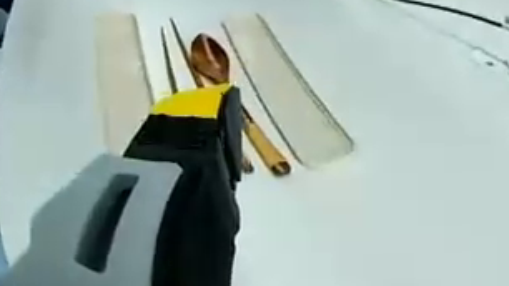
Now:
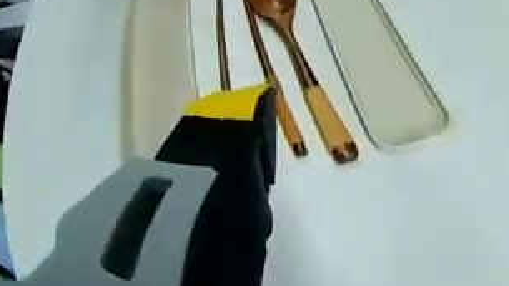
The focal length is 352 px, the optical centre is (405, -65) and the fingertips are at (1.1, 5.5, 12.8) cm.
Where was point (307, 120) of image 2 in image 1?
[249, 147]
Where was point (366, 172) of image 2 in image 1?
[296, 184]
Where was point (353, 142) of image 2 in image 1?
[286, 161]
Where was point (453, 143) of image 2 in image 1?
[359, 163]
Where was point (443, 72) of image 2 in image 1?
[346, 111]
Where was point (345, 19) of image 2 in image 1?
[268, 76]
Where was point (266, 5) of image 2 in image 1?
[208, 66]
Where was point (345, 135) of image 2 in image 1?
[279, 157]
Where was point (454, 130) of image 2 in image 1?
[359, 153]
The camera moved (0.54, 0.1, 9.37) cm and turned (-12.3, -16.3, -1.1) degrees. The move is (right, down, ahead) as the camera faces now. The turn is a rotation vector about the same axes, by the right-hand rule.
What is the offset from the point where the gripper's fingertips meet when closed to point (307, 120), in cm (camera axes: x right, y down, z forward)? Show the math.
In image 1: (249, 147)
Lens distortion: too large to triangulate
Estimated depth ~ 19.1 cm
Right of the camera ~ -6.1 cm
Down from the camera ~ 11.5 cm
From the fingertips = (right, down, depth) - fingertips = (-6.1, 11.5, 19.1) - (1.1, 5.5, 12.8) = (-7.2, 6.0, 6.3) cm
Between the fingers? no
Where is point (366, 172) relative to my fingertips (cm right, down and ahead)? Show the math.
In image 1: (296, 184)
Lens distortion: too large to triangulate
Estimated depth ~ 16.8 cm
Right of the camera ~ -2.2 cm
Down from the camera ~ 13.7 cm
From the fingertips = (right, down, depth) - fingertips = (-2.2, 13.7, 16.8) - (1.1, 5.5, 12.8) = (-3.3, 8.2, 4.0) cm
Between the fingers? no
